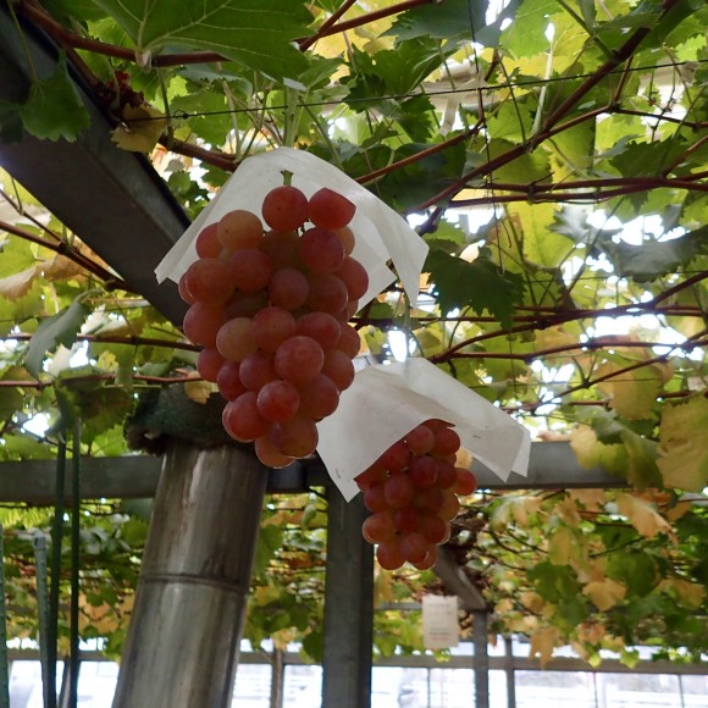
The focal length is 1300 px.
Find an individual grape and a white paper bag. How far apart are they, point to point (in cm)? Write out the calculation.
Individual grape: pixel (299, 359), depth ≈ 72.6 cm
White paper bag: pixel (309, 180), depth ≈ 78.2 cm
Gap in the image plane ≈ 10.8 cm
Depth gap = 78.2 - 72.6 = 5.6 cm
Straight-line distance = √(gap in the image plane² + depth gap²) = √(10.8² + 5.6²) = 12.2 cm
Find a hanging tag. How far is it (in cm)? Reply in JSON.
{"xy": [440, 621], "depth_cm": 296.2}
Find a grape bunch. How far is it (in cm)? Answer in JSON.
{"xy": [277, 316], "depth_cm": 74.2}
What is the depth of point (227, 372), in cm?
76.7
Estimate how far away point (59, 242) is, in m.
1.298
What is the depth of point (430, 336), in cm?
164.0
